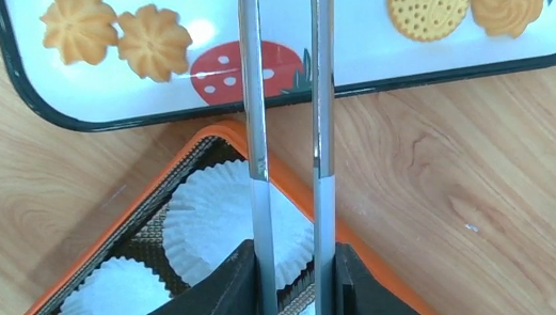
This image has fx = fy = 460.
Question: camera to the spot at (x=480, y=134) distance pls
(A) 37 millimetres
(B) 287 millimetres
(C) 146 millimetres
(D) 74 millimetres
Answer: B

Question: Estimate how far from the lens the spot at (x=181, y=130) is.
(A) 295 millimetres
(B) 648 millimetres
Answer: A

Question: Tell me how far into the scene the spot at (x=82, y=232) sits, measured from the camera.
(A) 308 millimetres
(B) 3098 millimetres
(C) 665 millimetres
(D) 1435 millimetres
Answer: A

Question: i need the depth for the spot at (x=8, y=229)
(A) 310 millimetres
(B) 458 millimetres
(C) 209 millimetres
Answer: A

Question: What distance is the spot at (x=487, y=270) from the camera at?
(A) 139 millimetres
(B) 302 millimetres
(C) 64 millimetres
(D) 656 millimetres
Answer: B

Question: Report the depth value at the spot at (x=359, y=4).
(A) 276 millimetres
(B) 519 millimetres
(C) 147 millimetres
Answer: A

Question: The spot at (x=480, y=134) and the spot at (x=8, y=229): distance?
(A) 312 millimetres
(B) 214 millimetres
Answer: A

